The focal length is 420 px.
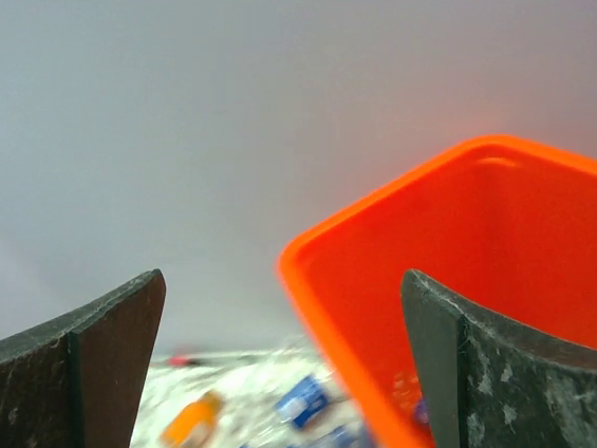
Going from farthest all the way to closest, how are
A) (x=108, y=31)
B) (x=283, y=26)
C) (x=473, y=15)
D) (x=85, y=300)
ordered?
(x=85, y=300)
(x=108, y=31)
(x=283, y=26)
(x=473, y=15)

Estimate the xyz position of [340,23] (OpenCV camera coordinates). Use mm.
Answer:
(44, -209, 431)

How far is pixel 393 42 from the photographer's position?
434 millimetres

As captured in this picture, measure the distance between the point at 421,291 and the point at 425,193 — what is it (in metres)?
0.360

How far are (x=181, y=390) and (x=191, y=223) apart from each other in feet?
1.242

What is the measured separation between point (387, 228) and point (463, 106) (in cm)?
16.4

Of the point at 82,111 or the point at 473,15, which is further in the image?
the point at 82,111

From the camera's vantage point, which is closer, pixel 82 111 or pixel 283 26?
pixel 283 26

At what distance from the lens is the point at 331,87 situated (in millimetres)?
481

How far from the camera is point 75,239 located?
75.6cm

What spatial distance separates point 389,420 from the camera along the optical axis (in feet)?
0.827

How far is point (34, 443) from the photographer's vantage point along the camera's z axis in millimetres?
77

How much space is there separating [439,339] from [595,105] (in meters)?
0.455

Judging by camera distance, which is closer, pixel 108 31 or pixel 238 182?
pixel 108 31

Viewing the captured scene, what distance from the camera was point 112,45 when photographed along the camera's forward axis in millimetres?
492

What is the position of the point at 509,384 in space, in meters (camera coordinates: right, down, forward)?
(0.037, 0.028, 0.072)

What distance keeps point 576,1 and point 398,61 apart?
16.5 centimetres

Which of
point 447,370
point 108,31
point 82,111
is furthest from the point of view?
point 82,111

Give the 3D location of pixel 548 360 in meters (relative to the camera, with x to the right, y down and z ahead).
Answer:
(0.040, 0.022, 0.065)

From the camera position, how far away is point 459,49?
42.6 cm

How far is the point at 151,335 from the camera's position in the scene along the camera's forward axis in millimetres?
138

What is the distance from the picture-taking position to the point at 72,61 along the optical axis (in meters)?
0.516

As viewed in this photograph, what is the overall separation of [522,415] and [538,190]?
0.430 m
